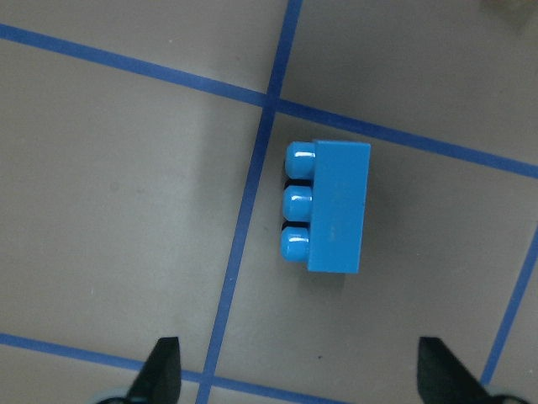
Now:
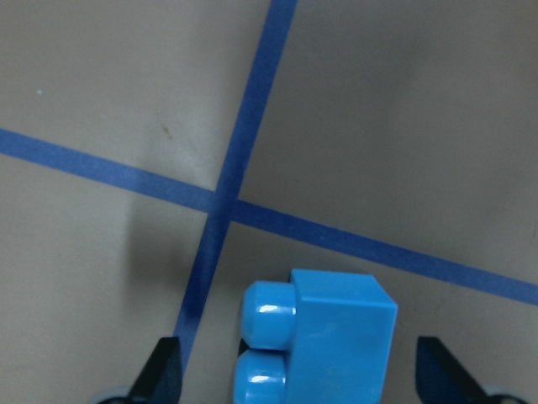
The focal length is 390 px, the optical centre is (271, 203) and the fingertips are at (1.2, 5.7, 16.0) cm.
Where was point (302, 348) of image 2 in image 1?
[319, 173]
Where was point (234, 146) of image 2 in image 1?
[276, 66]
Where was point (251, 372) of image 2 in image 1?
[292, 194]
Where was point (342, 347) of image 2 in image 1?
[341, 172]
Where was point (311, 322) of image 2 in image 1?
[323, 157]
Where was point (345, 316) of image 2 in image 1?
[341, 152]
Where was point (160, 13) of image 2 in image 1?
out of view
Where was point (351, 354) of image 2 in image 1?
[346, 176]
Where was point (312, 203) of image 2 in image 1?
[323, 99]
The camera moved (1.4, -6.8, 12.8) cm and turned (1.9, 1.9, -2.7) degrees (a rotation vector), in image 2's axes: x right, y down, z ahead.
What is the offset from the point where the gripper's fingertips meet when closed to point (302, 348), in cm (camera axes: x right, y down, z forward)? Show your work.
Match in image 1: (319, 173)
Lens distortion: small
Corrected for the turn = (319, 173) rotated by (-1.9, -1.9, 2.7) degrees = (307, 188)
Disparity in y = 188 − 348 = -160 px
Pixels from centre = 188 − 203 = -15 px
Depth = (focal length × move down − pixels from centre × move ahead) ÷ disparity = (390 × (-6.8) − (-15) × 12.8) ÷ (-160) = (-2652 − (-192)) ÷ (-160) = -2460 ÷ (-160) = 15.4 cm
Right of the camera = (x − centre x) × depth ÷ focal length = (302 − 271) × 15.4 ÷ 390 = 1.2 cm
Down from the camera = (y − centre y) × depth ÷ focal length = (348 − 203) × 15.4 ÷ 390 = 5.7 cm
Offset = (right, down, depth) − fingertips = (1.2, 5.7, 15.4) − (1.2, 5.7, 16.0) = (0.0, 0.0, -0.6) cm
Between the fingers? yes
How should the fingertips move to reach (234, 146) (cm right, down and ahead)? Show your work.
Match in image 1: (276, 66)
Lens distortion: small
Corrected for the turn = (276, 66) rotated by (-1.9, -1.9, 2.7) degrees = (269, 80)
Disparity in y = 80 − 146 = -66 px
Pixels from centre = 80 − 203 = -123 px
Depth = (focal length × move down − pixels from centre × move ahead) ÷ disparity = (390 × (-6.8) − (-123) × 12.8) ÷ (-66) = (-2652 − (-1574.4)) ÷ (-66) = -1077.6 ÷ (-66) = 16.3 cm
Right of the camera = (x − centre x) × depth ÷ focal length = (234 − 271) × 16.3 ÷ 390 = -1.5 cm
Down from the camera = (y − centre y) × depth ÷ focal length = (146 − 203) × 16.3 ÷ 390 = -2.4 cm
Offset = (right, down, depth) − fingertips = (-1.5, -2.4, 16.3) − (1.2, 5.7, 16.0) = (-2.7, -8.1, 0.3) cm
Between the fingers? no
